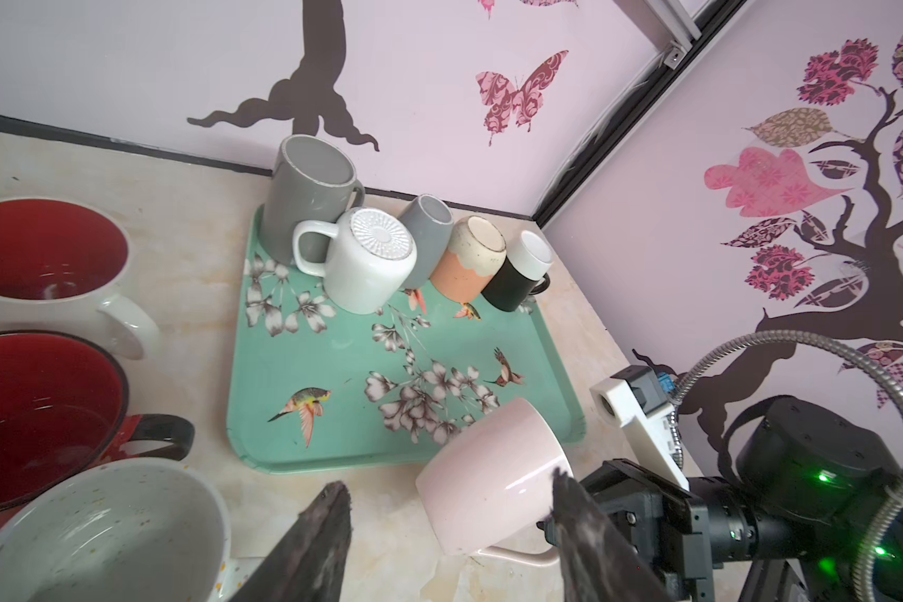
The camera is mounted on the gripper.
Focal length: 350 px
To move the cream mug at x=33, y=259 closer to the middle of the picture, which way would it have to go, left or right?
right
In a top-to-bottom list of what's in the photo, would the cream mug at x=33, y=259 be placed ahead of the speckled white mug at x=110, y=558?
yes
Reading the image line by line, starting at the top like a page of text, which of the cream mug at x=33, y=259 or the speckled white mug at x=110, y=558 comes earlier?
the cream mug
